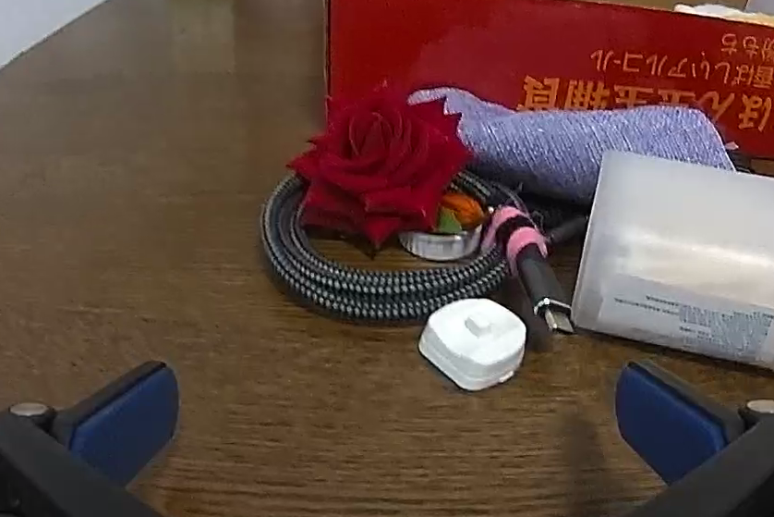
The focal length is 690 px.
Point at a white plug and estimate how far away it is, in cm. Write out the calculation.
Pixel: (474, 343)
Edges: (438, 308), (514, 375)
Apparent size = √((514 - 438)² + (375 - 308)²) = 101 px
True size ≈ 2.9 cm
Depth = focal length · true size / apparent size = 690 · 2.9 / 101 = 19.8 cm
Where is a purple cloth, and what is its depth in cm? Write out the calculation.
Pixel: (589, 142)
Edges: (565, 203), (573, 110)
Apparent size = √((573 - 565)² + (203 - 110)²) = 93 px
True size ≈ 3.4 cm
Depth = focal length · true size / apparent size = 690 · 3.4 / 93 = 25.2 cm
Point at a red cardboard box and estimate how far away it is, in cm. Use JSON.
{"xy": [589, 59], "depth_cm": 29.9}
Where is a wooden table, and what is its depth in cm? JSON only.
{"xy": [35, 207], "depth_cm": 25.5}
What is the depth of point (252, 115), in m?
0.345
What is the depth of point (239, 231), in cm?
24.8
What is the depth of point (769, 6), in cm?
47.0
